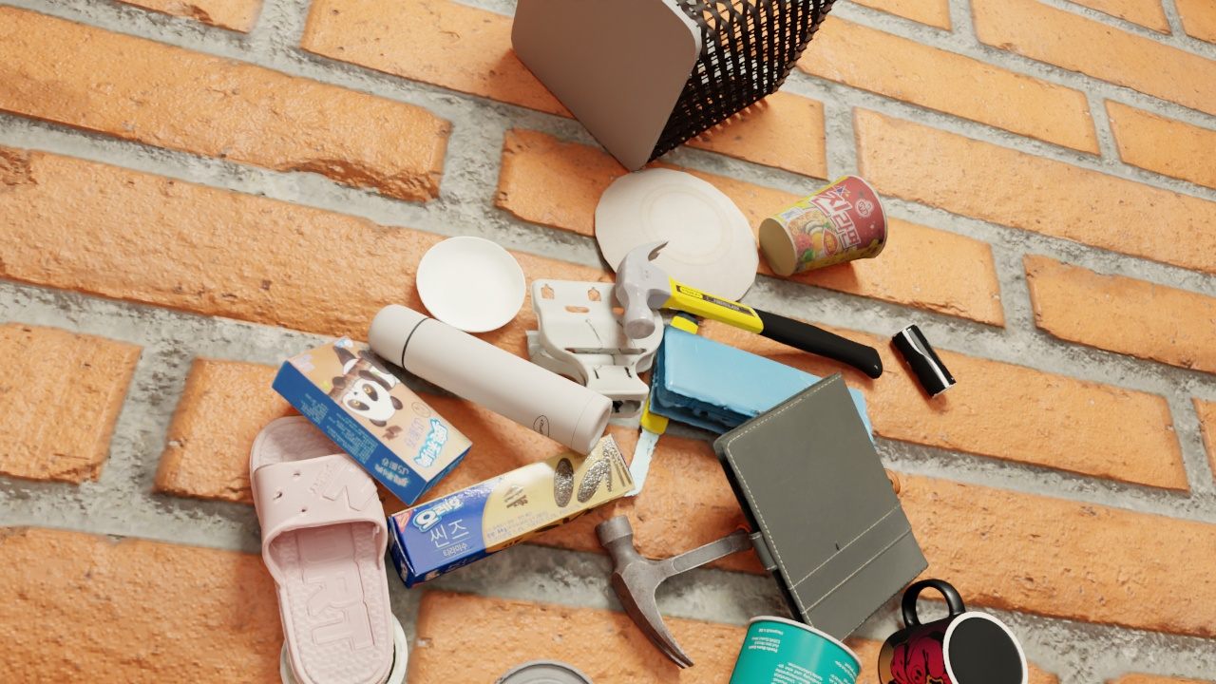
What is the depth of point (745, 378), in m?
0.84
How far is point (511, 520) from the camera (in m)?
0.71
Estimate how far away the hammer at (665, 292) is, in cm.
88.0
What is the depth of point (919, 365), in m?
0.94
